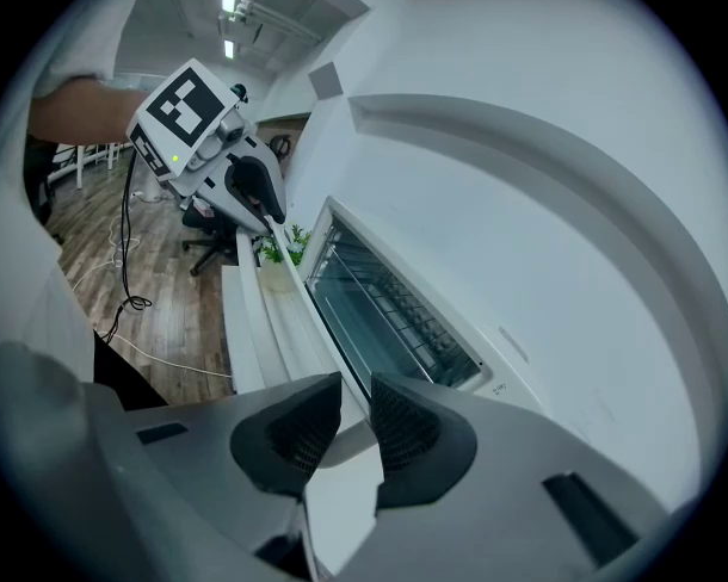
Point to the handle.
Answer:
(270, 326)

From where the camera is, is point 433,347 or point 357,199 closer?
point 433,347

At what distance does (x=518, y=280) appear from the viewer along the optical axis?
1.455ft

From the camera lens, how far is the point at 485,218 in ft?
1.645

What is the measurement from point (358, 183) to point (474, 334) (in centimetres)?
99.2

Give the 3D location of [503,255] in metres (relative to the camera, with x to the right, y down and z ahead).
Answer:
(0.429, -0.106, 0.473)

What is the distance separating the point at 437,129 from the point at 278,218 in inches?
31.68

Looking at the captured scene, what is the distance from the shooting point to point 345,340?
327 mm

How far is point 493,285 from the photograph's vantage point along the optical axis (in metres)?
0.497

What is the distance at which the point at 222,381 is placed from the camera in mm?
757

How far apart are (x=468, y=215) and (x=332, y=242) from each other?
489mm

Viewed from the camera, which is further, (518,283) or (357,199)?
(357,199)

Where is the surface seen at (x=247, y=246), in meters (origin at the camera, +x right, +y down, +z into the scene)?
(-0.130, -0.050, 0.177)

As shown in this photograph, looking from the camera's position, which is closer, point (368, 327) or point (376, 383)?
point (376, 383)

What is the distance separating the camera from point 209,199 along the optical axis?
13.3cm

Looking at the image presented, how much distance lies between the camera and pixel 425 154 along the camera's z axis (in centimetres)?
62.5

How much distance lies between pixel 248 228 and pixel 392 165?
81.6 cm

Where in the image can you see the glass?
(383, 309)

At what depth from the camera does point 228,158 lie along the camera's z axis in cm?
13.5
